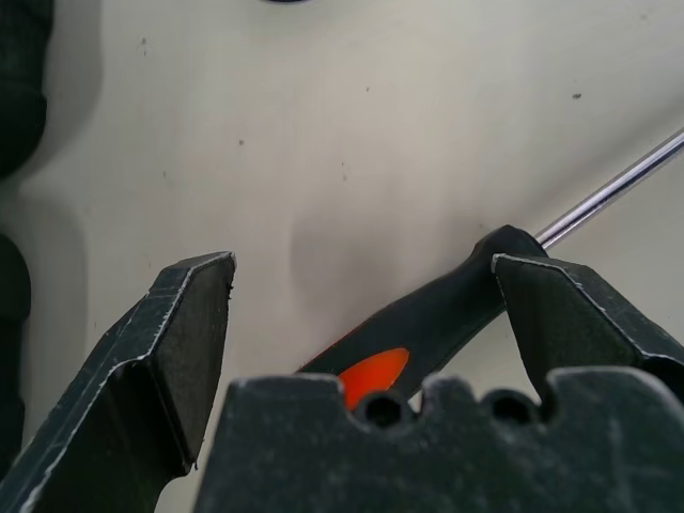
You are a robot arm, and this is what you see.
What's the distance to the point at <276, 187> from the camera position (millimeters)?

130 millimeters

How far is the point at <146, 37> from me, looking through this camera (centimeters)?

14.4 centimeters

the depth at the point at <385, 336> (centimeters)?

10.4 centimeters

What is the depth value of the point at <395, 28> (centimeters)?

12.9 centimeters

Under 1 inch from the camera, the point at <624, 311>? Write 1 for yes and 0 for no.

0

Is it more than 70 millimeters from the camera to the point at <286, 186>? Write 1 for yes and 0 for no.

1

